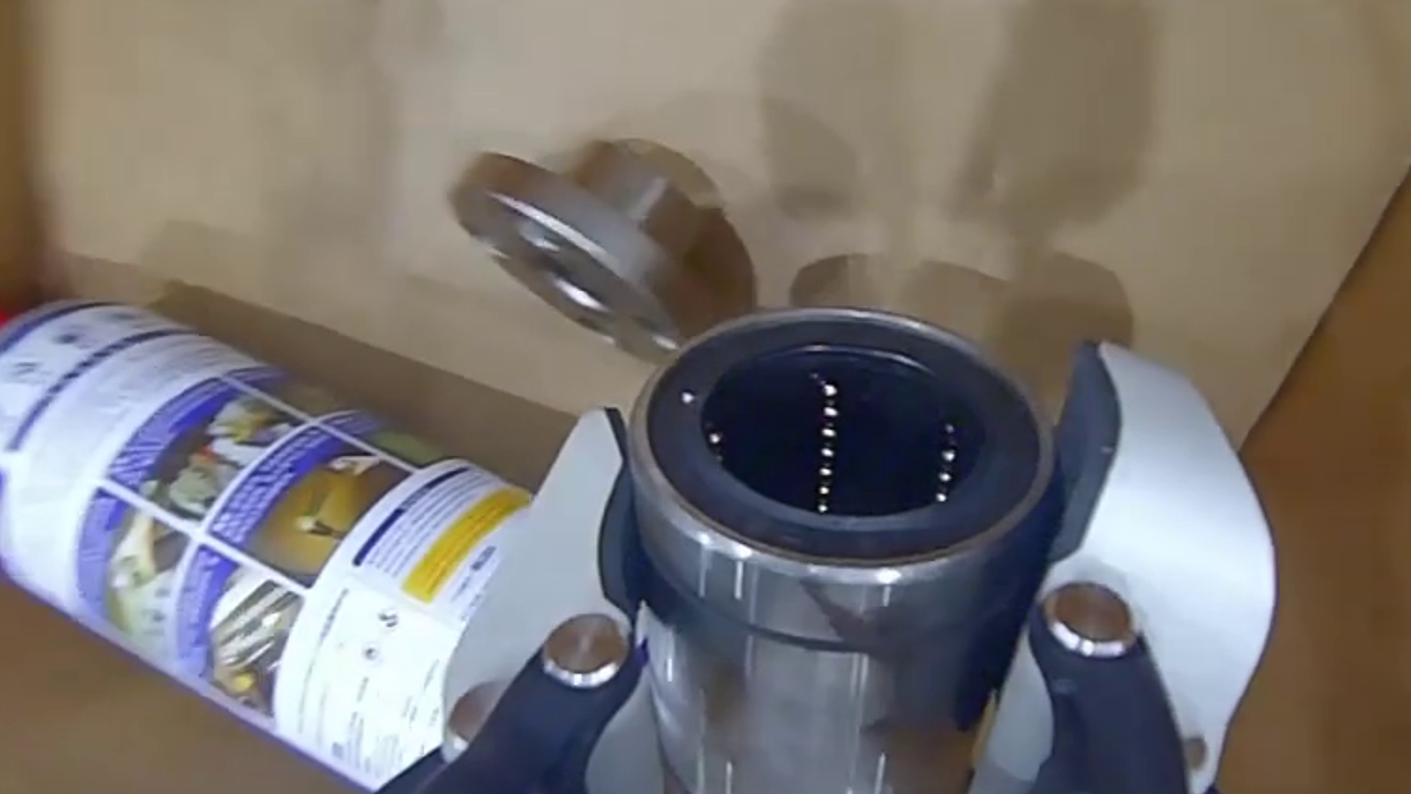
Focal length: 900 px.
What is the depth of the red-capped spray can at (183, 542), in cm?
17.5
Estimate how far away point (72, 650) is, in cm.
19.9
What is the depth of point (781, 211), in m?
0.181
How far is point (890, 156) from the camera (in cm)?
17.2
